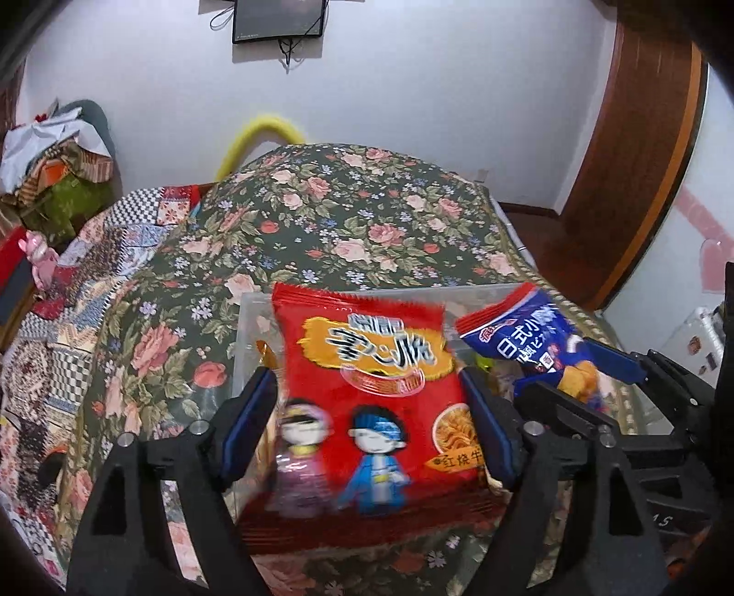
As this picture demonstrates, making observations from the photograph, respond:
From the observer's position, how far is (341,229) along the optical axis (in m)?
0.442

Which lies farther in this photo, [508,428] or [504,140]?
[504,140]

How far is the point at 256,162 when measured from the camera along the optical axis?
23.94 inches

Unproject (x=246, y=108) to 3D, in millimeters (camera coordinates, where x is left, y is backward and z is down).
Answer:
(575, -1018, -884)

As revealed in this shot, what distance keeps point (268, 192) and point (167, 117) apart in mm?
1163

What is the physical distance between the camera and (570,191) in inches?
64.60

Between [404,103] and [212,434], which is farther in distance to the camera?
[404,103]

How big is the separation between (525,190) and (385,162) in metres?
1.653

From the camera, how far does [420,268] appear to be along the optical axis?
1.365 ft

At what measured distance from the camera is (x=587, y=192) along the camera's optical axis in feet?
4.850

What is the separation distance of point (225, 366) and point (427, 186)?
0.518m

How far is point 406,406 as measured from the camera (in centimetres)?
9.7

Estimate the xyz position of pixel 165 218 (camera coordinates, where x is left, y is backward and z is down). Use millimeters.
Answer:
(610, -663, -234)

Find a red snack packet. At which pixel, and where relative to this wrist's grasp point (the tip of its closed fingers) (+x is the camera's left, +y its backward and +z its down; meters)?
[367,390], offset (0.000, 0.030, 0.000)

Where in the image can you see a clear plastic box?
(250, 321)

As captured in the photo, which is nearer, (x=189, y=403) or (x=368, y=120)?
(x=189, y=403)

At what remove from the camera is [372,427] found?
90 mm

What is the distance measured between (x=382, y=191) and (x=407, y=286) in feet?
0.810

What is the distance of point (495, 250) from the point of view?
0.469 metres
